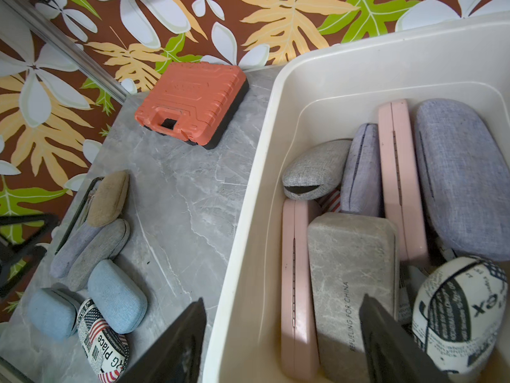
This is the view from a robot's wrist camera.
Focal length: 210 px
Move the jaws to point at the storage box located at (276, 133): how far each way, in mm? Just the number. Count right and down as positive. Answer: -2, -39
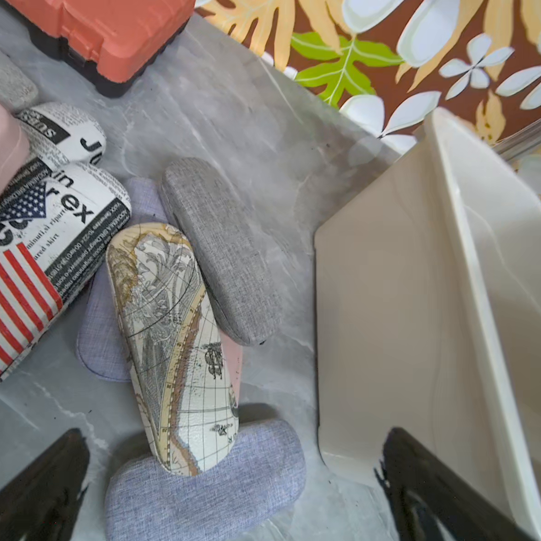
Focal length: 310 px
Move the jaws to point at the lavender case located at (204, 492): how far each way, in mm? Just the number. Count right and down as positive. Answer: -20, 135
